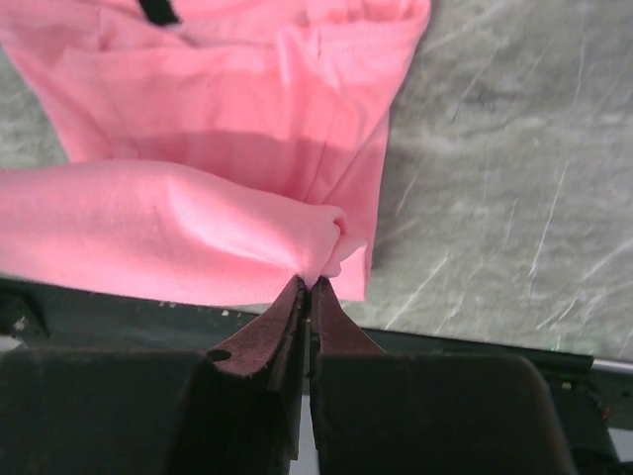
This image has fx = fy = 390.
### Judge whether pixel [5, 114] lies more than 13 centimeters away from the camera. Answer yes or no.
yes

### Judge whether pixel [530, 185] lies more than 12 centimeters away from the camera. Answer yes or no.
yes

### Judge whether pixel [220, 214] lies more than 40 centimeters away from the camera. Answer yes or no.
no

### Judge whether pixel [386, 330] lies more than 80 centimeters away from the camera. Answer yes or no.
no

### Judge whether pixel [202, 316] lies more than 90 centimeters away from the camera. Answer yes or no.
no

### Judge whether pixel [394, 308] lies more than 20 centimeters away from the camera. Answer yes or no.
yes

